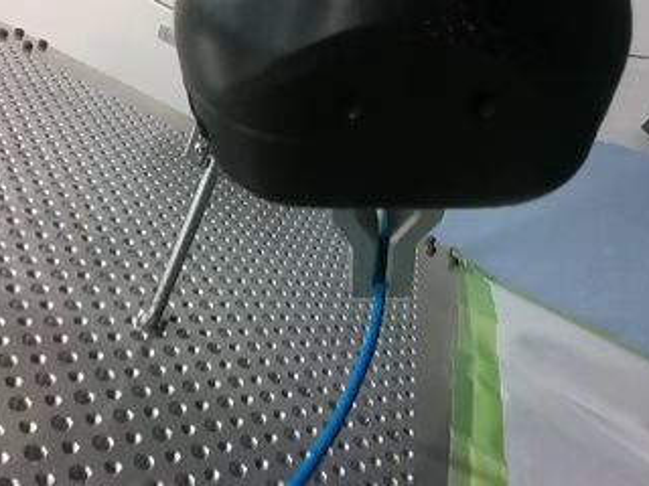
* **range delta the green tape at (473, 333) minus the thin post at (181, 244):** 21 centimeters.
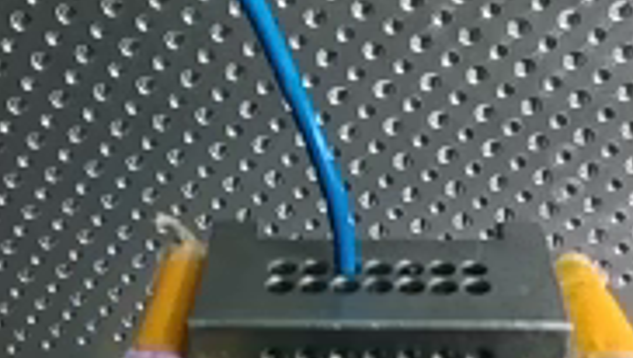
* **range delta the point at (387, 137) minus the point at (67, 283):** -8 centimeters.
